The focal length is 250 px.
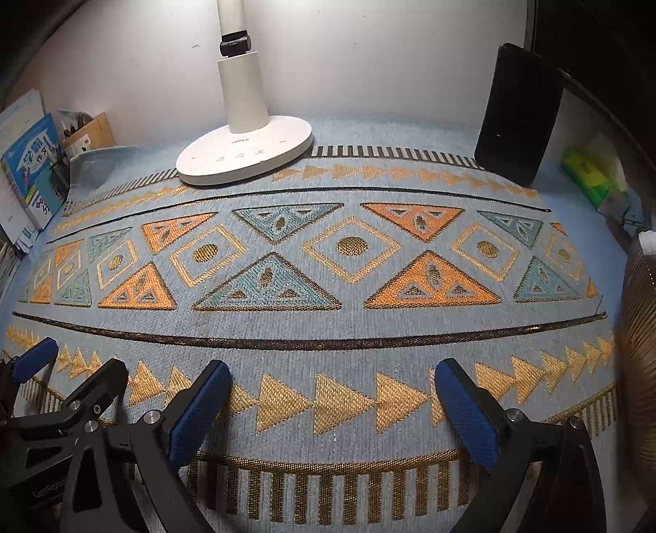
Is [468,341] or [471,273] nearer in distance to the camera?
[468,341]

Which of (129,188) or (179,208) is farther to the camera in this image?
(129,188)

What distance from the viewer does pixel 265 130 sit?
0.234 metres

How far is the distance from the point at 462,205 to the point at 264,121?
0.765 ft

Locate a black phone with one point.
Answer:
(519, 115)

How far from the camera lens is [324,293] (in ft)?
0.442

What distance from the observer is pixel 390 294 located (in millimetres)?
133

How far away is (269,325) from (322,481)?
7.9 centimetres

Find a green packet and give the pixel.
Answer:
(591, 176)

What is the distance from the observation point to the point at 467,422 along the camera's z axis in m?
0.072

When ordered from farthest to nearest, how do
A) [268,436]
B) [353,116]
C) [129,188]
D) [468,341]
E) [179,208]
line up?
[353,116] > [129,188] > [179,208] > [468,341] > [268,436]

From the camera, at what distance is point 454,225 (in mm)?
165

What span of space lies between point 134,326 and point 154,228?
96 mm

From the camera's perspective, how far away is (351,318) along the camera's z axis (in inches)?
4.97

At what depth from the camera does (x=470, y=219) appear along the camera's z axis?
0.555ft

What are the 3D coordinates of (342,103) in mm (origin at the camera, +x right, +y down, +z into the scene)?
(15, -248, 268)

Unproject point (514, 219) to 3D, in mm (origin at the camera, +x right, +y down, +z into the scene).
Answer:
(162, -63, 173)

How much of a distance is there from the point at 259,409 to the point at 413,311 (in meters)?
0.090

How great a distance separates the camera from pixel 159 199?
20.0 cm
